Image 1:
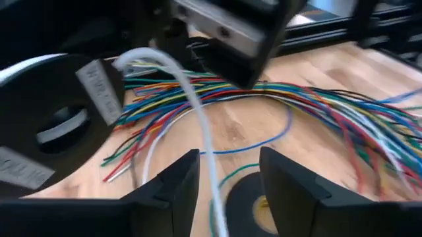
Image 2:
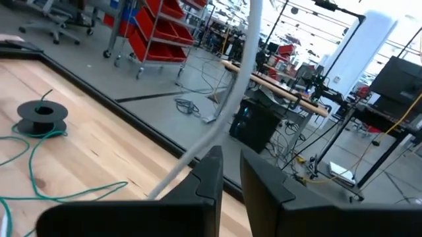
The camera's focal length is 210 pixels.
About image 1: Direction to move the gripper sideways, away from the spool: right.
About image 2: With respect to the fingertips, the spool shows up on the left side of the frame.
